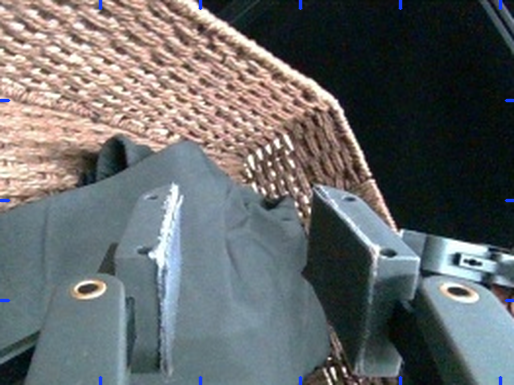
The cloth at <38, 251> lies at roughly 17 cm from the camera.
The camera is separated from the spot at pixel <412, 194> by 134 cm.
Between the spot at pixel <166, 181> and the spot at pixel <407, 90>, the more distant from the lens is the spot at pixel <407, 90>.
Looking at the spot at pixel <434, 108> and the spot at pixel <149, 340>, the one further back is the spot at pixel <434, 108>.
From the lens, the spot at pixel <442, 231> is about 130 cm away.
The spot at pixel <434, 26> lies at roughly 129 cm from the camera.
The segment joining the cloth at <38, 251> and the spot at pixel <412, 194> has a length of 129 cm.
